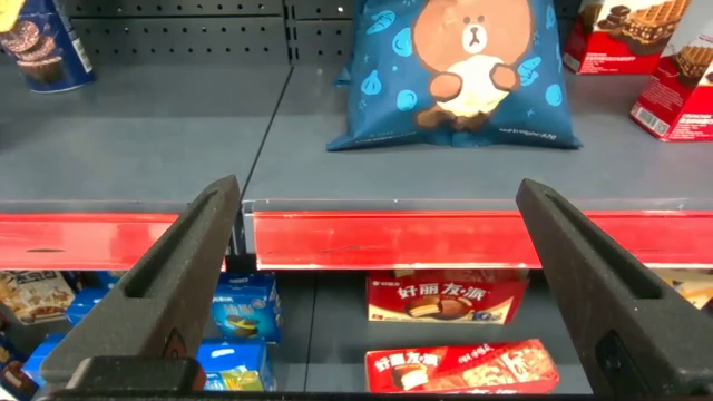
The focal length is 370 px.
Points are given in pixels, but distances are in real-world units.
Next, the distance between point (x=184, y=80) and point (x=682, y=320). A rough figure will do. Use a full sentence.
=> The estimated distance from point (x=682, y=320) to point (x=184, y=80) is 496 mm.
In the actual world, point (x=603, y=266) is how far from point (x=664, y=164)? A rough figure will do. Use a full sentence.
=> Taking depth into account, point (x=603, y=266) and point (x=664, y=164) are 285 mm apart.
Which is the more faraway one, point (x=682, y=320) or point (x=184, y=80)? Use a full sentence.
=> Seen from the camera, of point (x=682, y=320) and point (x=184, y=80) the further one is point (x=184, y=80).
